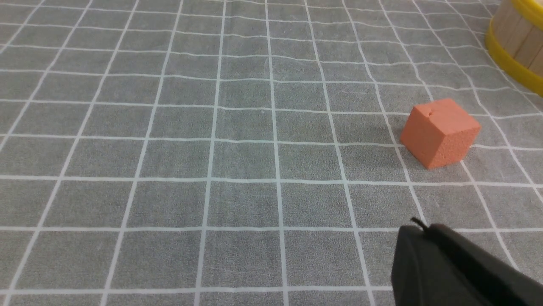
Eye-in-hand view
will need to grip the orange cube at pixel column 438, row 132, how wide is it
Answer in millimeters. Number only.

54

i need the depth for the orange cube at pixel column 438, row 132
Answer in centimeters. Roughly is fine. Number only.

27

